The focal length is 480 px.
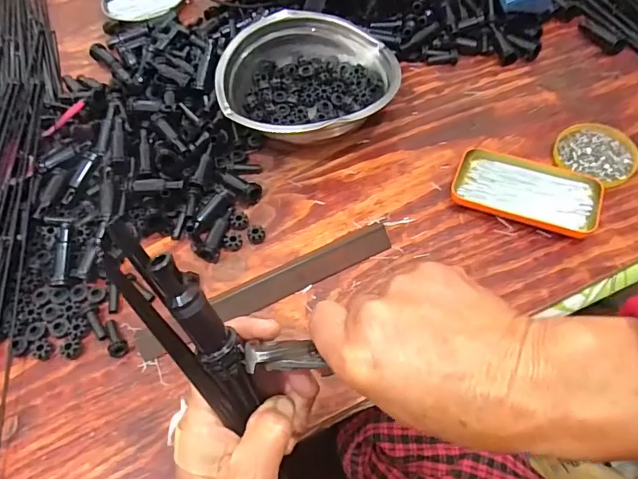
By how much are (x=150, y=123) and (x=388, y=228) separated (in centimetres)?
30.9

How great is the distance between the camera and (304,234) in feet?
1.701

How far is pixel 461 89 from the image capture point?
62.7 cm

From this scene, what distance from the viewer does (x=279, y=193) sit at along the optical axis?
1.817 ft

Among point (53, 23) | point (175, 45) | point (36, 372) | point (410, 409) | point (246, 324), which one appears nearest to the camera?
point (410, 409)

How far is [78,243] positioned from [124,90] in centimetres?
23.3

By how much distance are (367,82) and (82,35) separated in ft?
1.585

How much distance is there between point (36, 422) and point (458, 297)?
0.407 metres

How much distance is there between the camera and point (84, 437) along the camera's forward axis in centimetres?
42.6

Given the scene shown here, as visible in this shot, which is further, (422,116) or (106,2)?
(106,2)

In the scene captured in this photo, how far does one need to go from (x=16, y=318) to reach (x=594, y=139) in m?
0.647

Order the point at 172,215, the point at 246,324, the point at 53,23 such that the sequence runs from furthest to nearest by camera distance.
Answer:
the point at 53,23
the point at 172,215
the point at 246,324

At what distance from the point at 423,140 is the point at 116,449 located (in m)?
0.456

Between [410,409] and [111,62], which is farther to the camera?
[111,62]

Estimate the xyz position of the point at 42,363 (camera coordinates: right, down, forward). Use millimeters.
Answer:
(-265, 118, 462)

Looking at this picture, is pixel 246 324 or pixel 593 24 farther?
pixel 593 24

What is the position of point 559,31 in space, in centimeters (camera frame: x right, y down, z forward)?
(33.1, -28.6, 66.9)

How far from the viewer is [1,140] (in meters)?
0.569

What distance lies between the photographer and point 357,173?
561 millimetres

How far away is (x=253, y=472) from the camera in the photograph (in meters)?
0.245

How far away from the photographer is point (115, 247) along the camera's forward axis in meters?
0.510

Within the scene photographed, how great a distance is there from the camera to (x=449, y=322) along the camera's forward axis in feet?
0.699

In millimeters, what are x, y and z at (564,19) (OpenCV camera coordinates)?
(341, -306, 677)
